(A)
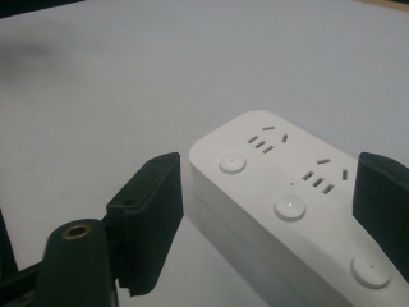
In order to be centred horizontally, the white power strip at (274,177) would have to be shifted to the left.
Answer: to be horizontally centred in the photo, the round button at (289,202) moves left.
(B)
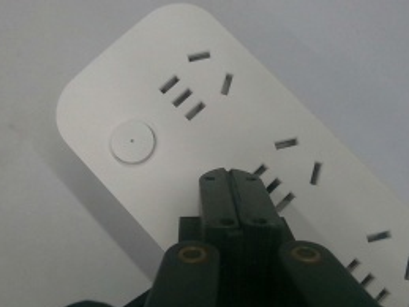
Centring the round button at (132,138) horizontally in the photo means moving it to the right.
